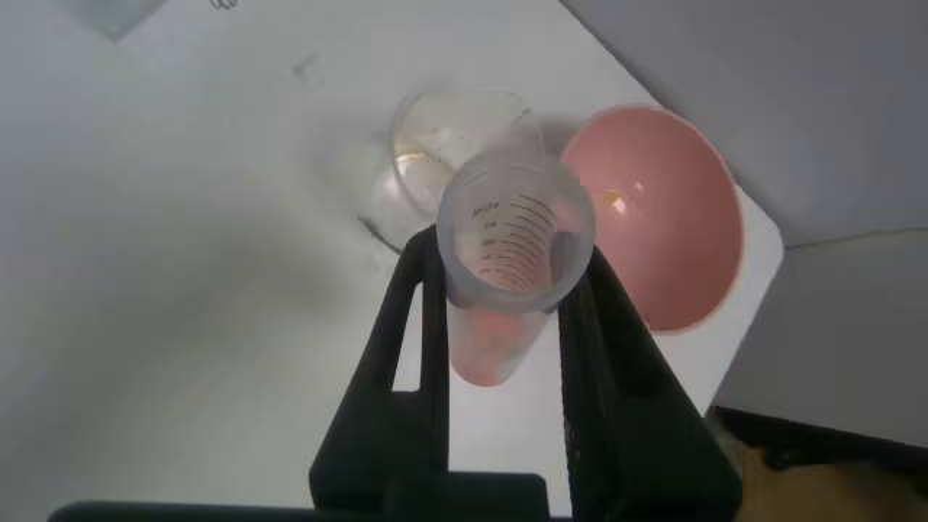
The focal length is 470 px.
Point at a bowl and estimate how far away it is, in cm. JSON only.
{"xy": [648, 167], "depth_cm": 34.5}
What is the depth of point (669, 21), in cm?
34.4
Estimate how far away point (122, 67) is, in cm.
27.7
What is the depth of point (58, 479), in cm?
24.5
